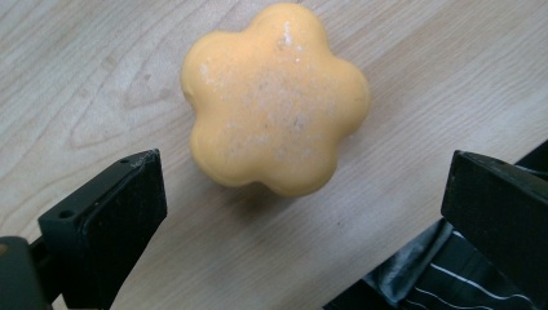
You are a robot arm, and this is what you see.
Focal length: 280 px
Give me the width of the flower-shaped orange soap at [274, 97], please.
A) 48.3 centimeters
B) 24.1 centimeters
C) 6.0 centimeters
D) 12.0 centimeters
C
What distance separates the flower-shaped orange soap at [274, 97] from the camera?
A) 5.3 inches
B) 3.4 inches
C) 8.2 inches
B
